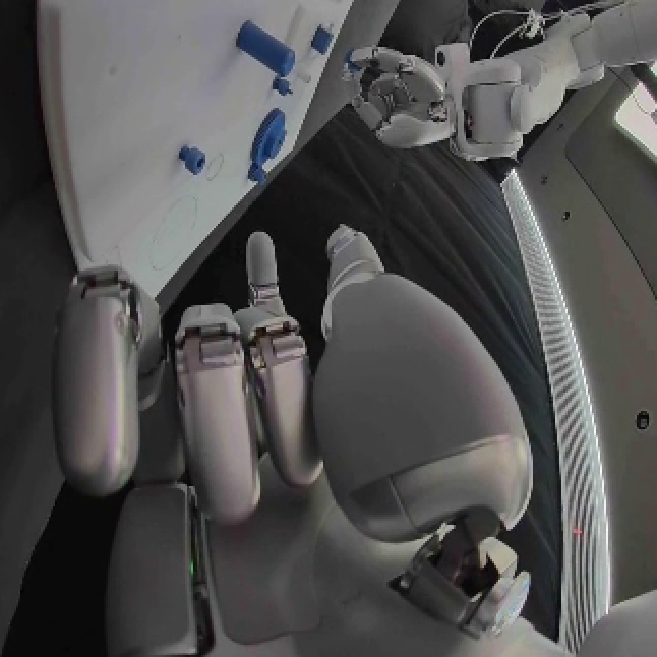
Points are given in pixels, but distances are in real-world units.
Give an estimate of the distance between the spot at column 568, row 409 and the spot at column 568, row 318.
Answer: 0.49 metres
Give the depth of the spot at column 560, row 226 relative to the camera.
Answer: 1.59 metres
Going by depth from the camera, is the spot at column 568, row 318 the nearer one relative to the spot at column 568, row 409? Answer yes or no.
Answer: no
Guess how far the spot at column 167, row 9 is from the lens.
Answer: 0.07 metres
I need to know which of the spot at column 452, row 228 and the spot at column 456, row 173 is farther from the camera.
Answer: the spot at column 456, row 173
